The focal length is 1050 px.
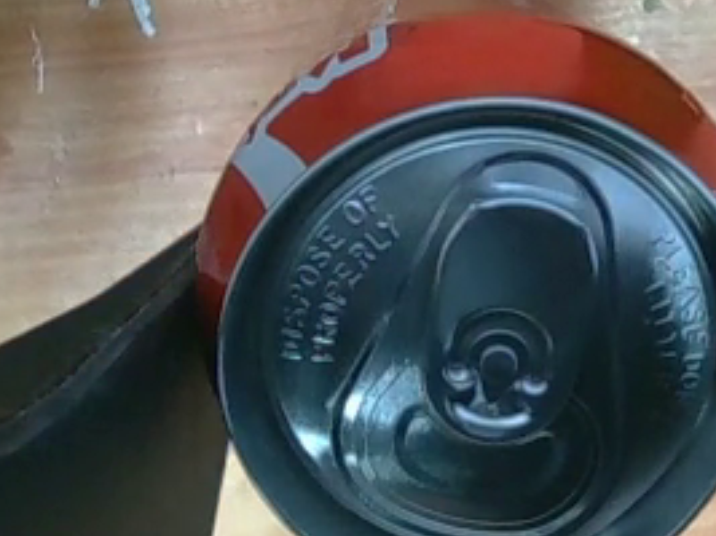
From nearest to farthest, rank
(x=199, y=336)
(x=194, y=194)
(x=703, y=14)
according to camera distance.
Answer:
(x=199, y=336)
(x=703, y=14)
(x=194, y=194)

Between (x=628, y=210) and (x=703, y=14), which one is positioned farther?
(x=703, y=14)

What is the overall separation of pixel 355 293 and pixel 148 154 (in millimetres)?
132

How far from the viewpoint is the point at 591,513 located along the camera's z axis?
11.3 centimetres

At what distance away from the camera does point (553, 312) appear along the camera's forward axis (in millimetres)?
106

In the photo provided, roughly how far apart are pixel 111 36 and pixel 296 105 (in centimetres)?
12.1

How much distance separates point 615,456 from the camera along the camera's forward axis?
11.1 centimetres

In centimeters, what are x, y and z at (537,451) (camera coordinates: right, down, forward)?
(1.9, 1.9, 11.1)

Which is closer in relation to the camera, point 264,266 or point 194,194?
point 264,266

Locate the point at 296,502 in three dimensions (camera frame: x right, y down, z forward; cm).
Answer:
(-0.6, 2.4, 11.6)

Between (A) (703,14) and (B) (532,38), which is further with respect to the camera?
(A) (703,14)

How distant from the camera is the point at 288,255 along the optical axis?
0.108 meters

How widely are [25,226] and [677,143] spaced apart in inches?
6.62

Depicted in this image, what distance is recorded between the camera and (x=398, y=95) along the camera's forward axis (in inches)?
4.12

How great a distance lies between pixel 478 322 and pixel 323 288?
0.63 inches

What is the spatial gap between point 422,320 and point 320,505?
0.076 feet

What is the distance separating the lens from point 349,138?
4.09 inches

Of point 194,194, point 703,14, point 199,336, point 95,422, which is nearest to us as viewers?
point 95,422

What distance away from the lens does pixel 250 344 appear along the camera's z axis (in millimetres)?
111

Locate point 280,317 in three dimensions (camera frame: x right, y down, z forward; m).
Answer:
(-0.007, 0.005, 0.109)

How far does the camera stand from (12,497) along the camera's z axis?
0.277 feet

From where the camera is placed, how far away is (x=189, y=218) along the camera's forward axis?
234mm
